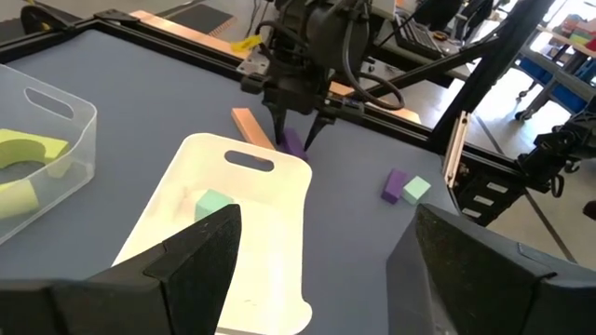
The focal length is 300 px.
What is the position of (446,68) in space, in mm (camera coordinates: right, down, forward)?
(265, -186, 544)

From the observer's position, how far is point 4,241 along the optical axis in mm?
252

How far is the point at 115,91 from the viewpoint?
0.458 meters

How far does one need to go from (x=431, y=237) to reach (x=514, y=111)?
4.678 meters

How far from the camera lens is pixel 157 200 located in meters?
0.243

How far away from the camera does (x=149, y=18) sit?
69.9 cm

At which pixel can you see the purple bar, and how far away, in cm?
[294,143], 48.4 cm

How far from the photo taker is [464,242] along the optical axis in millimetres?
79

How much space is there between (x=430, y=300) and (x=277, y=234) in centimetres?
17.0

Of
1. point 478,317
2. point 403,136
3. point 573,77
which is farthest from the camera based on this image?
point 573,77

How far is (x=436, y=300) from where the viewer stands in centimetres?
25.5

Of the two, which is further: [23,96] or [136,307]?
[23,96]

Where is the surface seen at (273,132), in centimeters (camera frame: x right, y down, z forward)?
(-4.6, -6.4, 50.7)

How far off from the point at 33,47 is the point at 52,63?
0.045 metres

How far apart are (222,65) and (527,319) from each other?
0.623 metres

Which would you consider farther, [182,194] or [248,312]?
[182,194]

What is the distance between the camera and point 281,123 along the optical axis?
458 millimetres

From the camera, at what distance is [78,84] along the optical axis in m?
0.443
